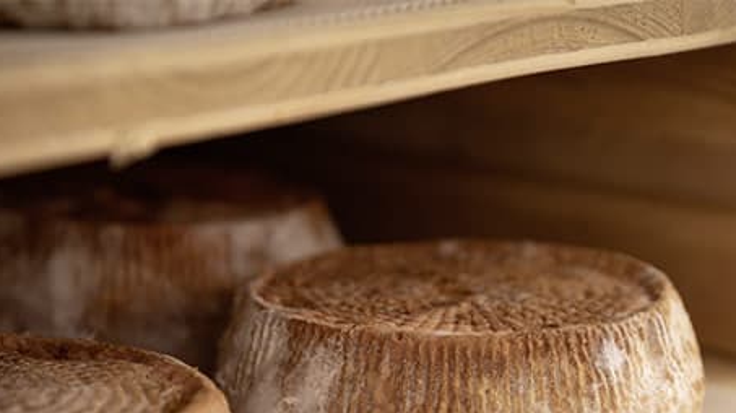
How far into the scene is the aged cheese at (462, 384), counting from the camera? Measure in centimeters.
Approximately 110.3 centimeters.
